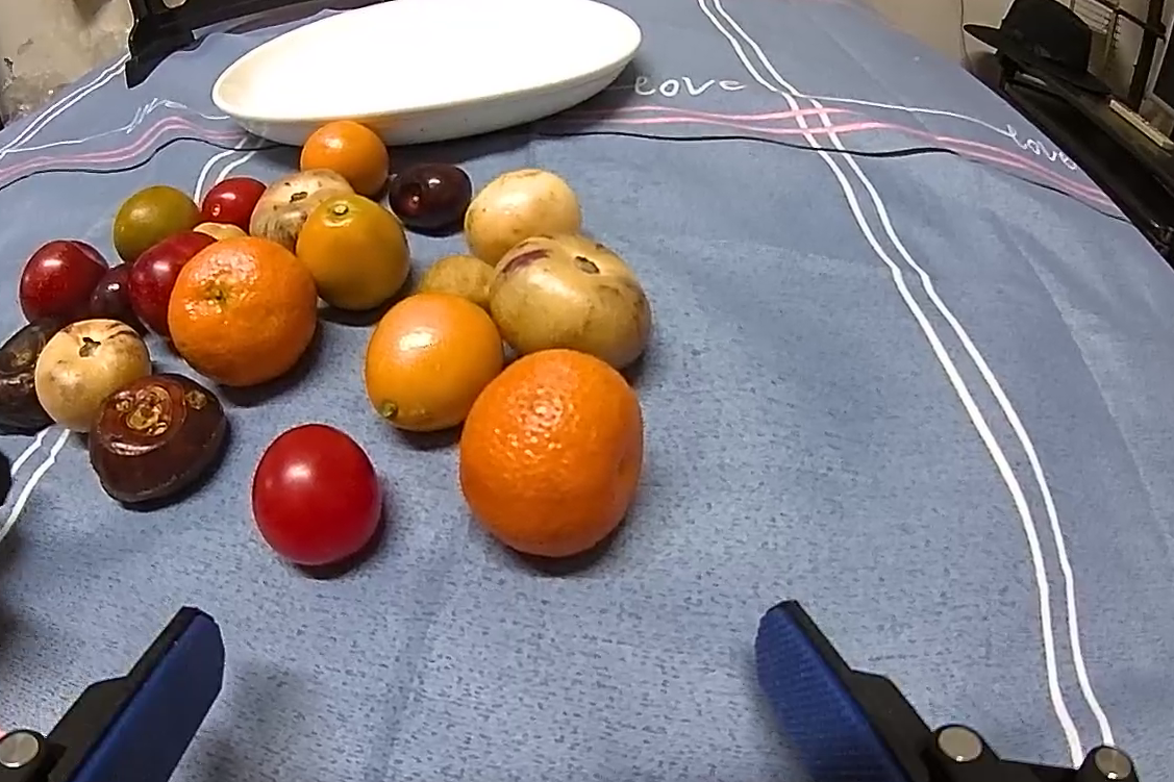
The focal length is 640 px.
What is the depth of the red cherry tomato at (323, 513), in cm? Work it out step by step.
True span ≈ 3.2 cm
Edge pixels: (283, 433), (346, 559)
Apparent span = √((346 - 283)² + (559 - 433)²) = 141 px
Depth = focal length × true span / apparent span = 640 × 3.2 / 141 = 14.5 cm
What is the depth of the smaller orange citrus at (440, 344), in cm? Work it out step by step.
True span ≈ 3.7 cm
Edge pixels: (385, 418), (472, 303)
Apparent span = √((472 - 385)² + (418 - 303)²) = 144 px
Depth = focal length × true span / apparent span = 640 × 3.7 / 144 = 16.4 cm
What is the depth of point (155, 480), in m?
0.16
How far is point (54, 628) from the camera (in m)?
0.14
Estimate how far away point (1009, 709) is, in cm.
9.7
